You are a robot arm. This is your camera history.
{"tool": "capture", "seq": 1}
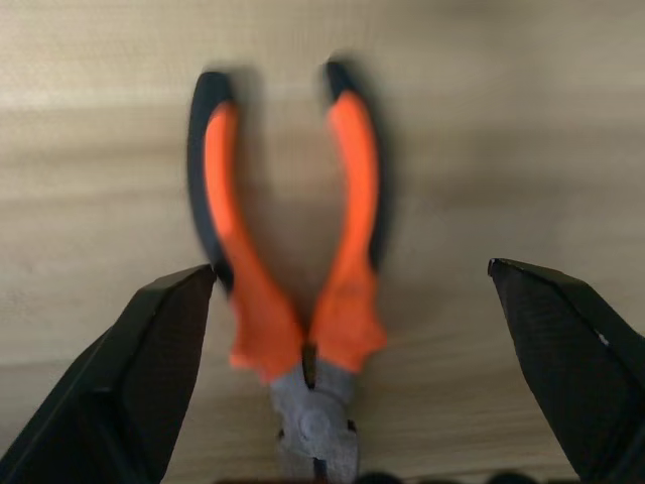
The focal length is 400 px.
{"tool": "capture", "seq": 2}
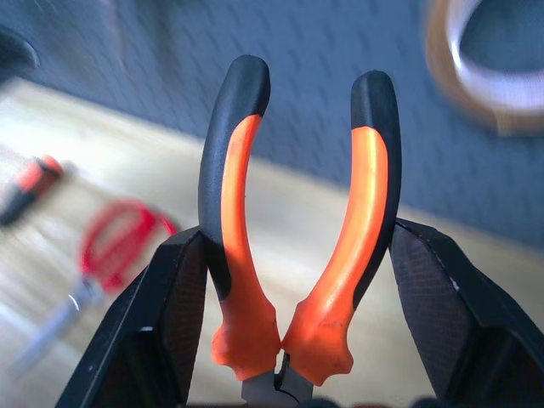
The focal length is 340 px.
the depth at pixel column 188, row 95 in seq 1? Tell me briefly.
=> It's about 12.0 cm away.
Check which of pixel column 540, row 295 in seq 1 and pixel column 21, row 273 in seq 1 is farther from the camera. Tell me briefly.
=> Pixel column 21, row 273 in seq 1, I'd say.
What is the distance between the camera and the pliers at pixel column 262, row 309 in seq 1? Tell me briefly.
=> 10.9 cm or so.
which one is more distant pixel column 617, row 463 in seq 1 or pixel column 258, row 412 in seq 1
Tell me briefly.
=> Farther: pixel column 258, row 412 in seq 1
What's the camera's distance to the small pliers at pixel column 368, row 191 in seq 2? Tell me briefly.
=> Estimated at 9.0 cm.
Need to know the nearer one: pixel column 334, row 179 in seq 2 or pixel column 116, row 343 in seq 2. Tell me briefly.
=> The closer one is pixel column 116, row 343 in seq 2.
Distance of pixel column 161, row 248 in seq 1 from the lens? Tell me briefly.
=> Depth: 11.9 cm.
